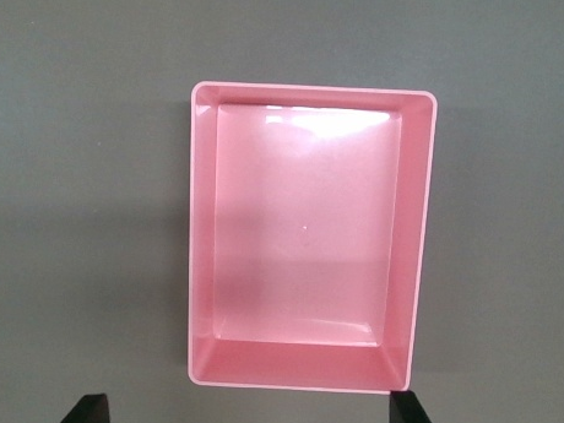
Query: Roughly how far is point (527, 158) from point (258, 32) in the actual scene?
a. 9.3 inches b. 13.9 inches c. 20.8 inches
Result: b.
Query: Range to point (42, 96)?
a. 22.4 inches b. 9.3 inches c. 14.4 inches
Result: a.
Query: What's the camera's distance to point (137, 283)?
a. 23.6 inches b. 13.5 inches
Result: a.
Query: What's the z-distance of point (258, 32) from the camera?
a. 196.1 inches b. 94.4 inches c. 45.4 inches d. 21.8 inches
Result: d.
